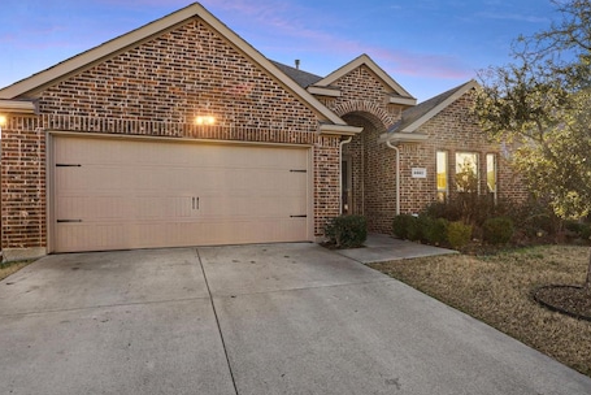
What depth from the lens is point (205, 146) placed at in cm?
815

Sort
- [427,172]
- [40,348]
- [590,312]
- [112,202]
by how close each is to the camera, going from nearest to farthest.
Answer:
[40,348] → [590,312] → [112,202] → [427,172]

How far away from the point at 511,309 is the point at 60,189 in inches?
328

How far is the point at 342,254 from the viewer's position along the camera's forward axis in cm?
739

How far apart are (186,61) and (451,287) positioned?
23.4 ft

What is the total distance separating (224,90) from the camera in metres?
8.15

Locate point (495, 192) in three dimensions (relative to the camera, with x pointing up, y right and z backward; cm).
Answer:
(16, 706, -1165)

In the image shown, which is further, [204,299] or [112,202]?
[112,202]

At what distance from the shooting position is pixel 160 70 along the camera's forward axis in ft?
25.6

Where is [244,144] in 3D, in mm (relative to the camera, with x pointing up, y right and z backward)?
(1256, -1172, -8370)

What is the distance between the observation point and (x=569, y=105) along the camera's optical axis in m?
4.74

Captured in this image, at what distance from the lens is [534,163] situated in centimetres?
508

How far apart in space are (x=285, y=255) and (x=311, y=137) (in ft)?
10.3

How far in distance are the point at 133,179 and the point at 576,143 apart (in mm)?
8007

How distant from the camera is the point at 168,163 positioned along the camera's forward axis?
7.90 meters

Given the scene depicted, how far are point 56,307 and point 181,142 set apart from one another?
442 centimetres

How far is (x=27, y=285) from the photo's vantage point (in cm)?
529

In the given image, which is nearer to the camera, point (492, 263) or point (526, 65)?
point (526, 65)

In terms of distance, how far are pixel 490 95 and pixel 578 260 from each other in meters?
4.30

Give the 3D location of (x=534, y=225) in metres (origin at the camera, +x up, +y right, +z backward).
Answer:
(-0.85, 7.29, -9.98)

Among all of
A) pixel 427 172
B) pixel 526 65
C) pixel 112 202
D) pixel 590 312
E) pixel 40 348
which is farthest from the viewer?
pixel 427 172

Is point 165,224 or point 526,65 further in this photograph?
point 165,224

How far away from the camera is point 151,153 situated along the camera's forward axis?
781 centimetres
